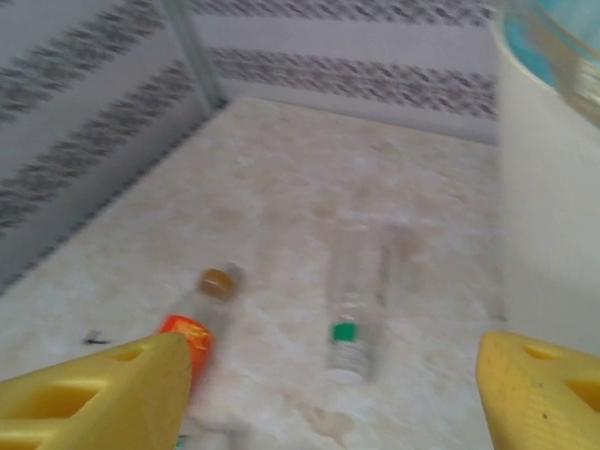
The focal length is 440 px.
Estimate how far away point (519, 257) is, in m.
0.32
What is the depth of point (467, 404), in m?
0.38
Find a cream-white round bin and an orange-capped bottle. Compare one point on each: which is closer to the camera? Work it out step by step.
Cream-white round bin: pixel (593, 209), depth: about 20.7 cm
Orange-capped bottle: pixel (201, 306), depth: about 51.5 cm
Comparison: 20.7 < 51.5
Closer: cream-white round bin
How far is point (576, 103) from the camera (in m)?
0.17
